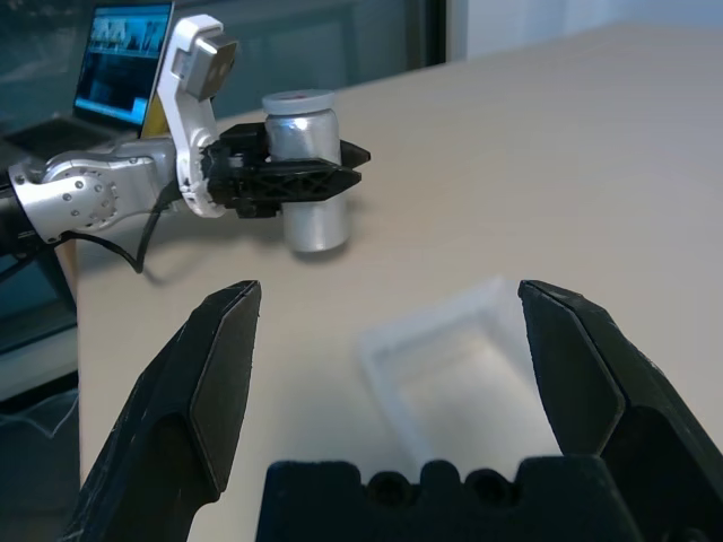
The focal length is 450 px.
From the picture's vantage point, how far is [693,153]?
47.9 centimetres

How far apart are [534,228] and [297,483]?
0.386 meters

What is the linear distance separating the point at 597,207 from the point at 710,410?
0.225m

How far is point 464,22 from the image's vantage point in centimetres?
154.9

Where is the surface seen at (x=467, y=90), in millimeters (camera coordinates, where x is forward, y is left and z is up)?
(773, -199, 314)

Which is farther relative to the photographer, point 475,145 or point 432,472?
point 475,145

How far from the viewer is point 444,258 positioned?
382mm

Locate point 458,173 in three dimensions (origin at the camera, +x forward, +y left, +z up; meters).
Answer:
(0.510, -0.120, 0.111)

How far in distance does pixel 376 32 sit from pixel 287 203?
1.244 meters

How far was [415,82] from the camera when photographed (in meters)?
0.866

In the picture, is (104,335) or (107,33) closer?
(104,335)

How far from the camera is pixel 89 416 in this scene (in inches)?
11.18

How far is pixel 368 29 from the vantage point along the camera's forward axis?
1.356 m

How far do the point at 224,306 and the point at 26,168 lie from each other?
0.329m

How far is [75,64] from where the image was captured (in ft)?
3.361

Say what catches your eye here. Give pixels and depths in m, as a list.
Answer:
- laptop [124, 51]: 0.705 m
- bottle [303, 136]: 0.318 m

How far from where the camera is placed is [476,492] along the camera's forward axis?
2.41 inches

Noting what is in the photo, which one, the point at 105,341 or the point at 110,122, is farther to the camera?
the point at 110,122
